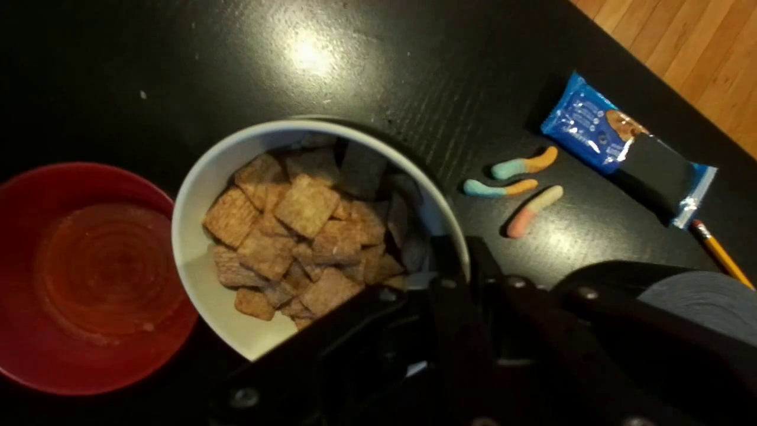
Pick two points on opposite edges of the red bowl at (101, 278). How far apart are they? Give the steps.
Physical span: about 12.6 cm
Opposite edges: (99, 164), (99, 393)
Apparent span = 393 - 164 = 229 px
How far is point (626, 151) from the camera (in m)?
0.327
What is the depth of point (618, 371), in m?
0.083
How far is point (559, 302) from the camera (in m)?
0.124
